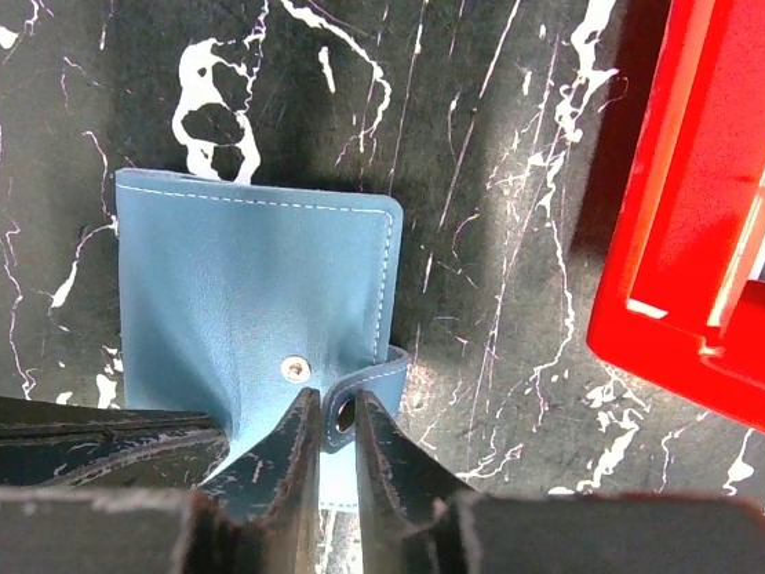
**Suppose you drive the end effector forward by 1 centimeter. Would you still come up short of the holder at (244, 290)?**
yep

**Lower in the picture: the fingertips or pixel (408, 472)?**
pixel (408, 472)

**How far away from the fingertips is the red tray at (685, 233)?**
9.1 centimeters

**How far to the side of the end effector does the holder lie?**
left: 2.6 centimeters

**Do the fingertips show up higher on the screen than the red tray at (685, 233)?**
nope

